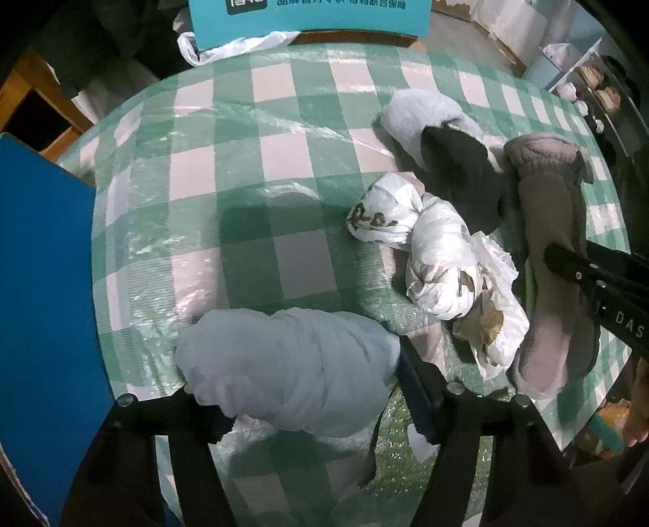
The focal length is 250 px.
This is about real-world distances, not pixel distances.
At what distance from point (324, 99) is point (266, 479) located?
253 mm

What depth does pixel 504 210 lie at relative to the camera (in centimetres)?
12.4

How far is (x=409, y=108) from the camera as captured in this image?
109 millimetres

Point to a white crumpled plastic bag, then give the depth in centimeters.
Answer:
[441,260], 10.2 centimeters

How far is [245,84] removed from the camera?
0.136m

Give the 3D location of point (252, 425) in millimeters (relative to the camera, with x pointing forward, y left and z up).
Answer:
(117, 40, -86)

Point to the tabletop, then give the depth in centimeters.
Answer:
(243, 161), 13.5 centimeters

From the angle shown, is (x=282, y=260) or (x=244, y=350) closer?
(x=244, y=350)

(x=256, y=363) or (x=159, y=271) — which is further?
(x=159, y=271)

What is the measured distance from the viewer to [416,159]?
0.420ft

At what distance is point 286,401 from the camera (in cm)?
7.0

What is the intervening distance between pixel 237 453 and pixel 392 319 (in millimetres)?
124

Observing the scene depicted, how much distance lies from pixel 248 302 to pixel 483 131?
0.227 meters

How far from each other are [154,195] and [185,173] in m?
0.024

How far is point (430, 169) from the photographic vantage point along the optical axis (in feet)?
0.387

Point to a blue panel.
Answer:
(44, 283)

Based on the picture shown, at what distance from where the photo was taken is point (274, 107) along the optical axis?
140 mm

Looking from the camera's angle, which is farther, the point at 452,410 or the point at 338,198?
the point at 338,198

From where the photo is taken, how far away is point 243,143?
0.136 meters

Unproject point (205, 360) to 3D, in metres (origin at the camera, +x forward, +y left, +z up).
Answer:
(0.067, 0.036, -0.027)
